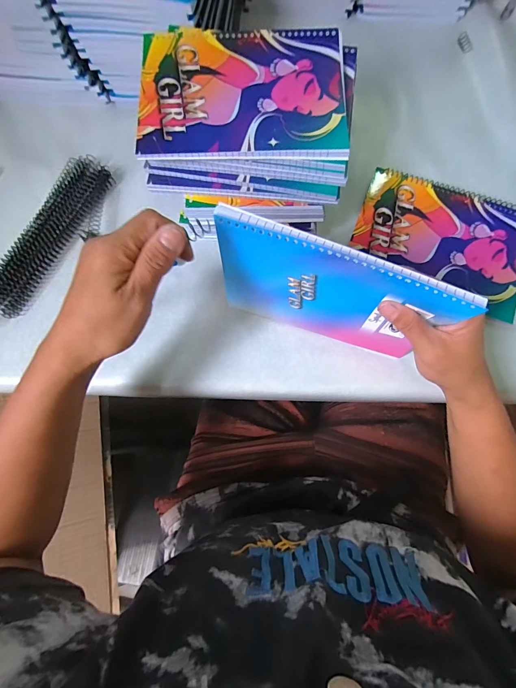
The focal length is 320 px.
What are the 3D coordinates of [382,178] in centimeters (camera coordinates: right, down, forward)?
(15.2, -20.4, 39.7)

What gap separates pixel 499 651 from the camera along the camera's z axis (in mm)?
187

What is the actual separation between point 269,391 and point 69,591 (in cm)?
22.8

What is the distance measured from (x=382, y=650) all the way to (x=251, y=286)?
0.28 metres

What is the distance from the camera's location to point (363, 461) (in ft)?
1.35

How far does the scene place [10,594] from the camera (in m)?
0.20

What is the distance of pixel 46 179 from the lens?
1.324 feet

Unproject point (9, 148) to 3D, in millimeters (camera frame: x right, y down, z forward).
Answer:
(-325, -256, 423)

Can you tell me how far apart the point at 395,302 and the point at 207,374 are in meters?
0.20

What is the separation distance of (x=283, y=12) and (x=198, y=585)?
706mm

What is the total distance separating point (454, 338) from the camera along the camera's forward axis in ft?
0.83

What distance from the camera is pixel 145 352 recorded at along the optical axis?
35.9 cm

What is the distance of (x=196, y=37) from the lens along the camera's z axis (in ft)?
1.07

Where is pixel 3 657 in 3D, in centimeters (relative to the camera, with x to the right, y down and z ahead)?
(-12.8, 15.8, 16.2)

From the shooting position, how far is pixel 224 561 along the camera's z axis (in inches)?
9.51

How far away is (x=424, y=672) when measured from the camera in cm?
17.6

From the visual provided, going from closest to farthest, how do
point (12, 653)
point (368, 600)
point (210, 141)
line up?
point (12, 653)
point (368, 600)
point (210, 141)

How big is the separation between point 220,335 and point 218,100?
0.23 meters

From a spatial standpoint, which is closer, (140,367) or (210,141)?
(210,141)

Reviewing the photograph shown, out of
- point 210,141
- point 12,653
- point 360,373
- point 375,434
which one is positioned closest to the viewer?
point 12,653

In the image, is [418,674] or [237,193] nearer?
[418,674]

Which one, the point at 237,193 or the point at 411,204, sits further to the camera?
the point at 411,204

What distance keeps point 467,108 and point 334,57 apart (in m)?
0.23
